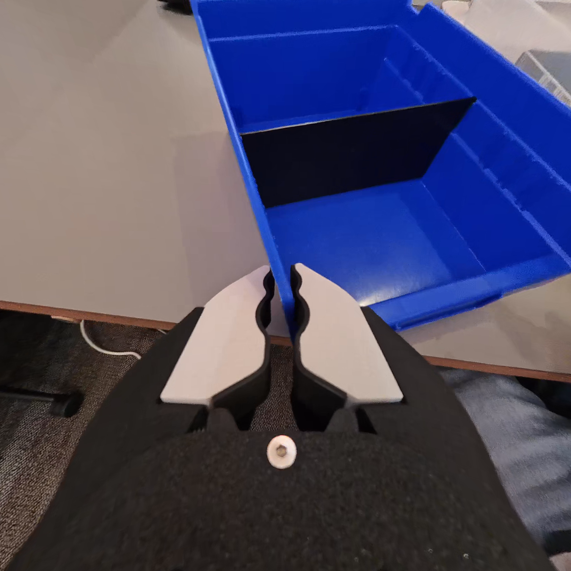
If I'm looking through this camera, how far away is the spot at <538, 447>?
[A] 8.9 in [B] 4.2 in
A
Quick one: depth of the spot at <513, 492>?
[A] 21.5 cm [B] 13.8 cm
A
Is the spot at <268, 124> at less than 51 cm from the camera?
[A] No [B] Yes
B
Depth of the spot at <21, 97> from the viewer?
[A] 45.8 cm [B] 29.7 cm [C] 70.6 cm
B
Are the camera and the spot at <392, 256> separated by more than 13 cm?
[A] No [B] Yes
B
